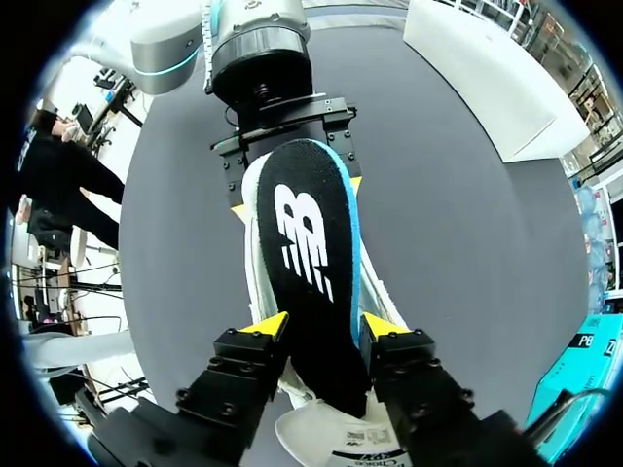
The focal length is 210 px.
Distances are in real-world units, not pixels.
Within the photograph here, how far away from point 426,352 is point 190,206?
296 mm

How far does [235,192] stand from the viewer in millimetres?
162

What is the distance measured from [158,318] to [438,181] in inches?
16.78

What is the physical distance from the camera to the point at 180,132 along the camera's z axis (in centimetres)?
26.6

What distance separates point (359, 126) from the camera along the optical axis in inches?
9.17

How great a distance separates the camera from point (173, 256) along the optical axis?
22.2cm

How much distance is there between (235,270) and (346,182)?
0.583 feet

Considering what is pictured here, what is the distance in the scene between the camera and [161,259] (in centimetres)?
22.4

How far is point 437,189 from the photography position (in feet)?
0.69

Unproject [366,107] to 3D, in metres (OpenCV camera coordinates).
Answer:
(0.056, -0.184, 0.239)

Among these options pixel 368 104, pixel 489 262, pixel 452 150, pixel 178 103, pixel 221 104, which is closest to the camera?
pixel 489 262

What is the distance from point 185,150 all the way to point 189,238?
0.16 m

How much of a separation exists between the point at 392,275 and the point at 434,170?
139 mm

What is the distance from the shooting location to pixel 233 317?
20.3cm

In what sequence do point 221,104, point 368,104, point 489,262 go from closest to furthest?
1. point 489,262
2. point 368,104
3. point 221,104

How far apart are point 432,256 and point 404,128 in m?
0.17

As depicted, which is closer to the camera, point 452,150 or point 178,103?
point 452,150

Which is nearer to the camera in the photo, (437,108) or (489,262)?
(489,262)

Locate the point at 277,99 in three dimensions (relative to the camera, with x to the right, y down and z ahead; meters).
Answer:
(-0.038, -0.110, 0.131)

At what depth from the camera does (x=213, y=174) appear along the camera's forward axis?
238 millimetres

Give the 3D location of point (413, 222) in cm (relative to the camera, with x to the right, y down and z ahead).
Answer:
(9.4, -1.9, 20.7)

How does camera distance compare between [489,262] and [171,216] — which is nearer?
[489,262]

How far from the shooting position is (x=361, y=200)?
0.21 meters
